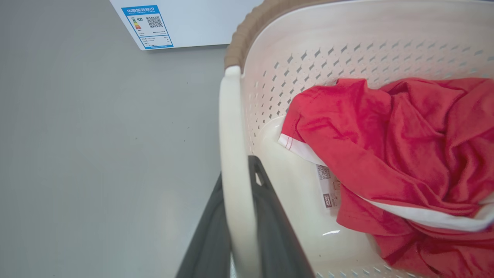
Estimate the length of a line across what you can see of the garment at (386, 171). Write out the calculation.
Real size ≈ 19.5 cm
Opposite edges: (386, 85), (386, 260)
Apparent size = 260 - 85 = 175 px
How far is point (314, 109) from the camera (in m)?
0.220
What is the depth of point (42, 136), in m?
0.253
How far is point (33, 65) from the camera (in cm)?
28.7
